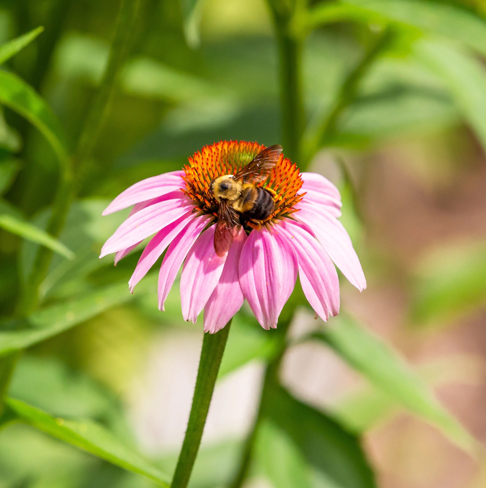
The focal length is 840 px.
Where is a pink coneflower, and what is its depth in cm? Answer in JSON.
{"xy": [252, 242], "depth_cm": 18.3}
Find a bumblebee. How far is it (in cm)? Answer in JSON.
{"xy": [244, 196], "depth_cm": 19.0}
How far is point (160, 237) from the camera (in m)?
0.185
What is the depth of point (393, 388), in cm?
27.5
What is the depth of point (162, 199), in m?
0.196
